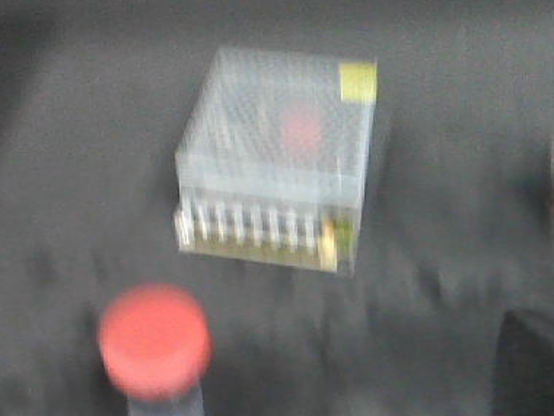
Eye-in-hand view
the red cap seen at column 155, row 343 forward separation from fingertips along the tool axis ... 12.2 centimetres
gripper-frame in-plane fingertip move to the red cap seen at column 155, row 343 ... left: 2.7 centimetres and down: 7.9 centimetres
